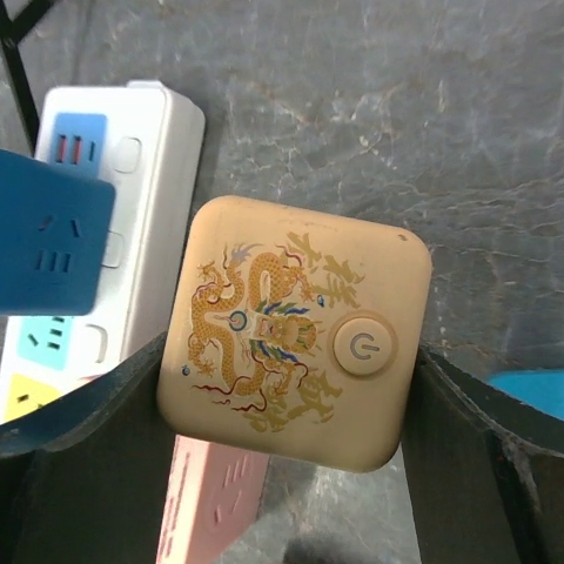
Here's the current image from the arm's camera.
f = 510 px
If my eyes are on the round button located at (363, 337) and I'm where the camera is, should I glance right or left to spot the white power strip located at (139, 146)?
left
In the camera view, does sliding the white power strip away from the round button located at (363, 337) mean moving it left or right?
left
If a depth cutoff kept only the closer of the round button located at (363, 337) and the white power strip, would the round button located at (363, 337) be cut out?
no
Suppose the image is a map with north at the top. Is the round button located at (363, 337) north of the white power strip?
no
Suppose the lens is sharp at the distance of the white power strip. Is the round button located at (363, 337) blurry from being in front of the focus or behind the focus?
in front of the focus
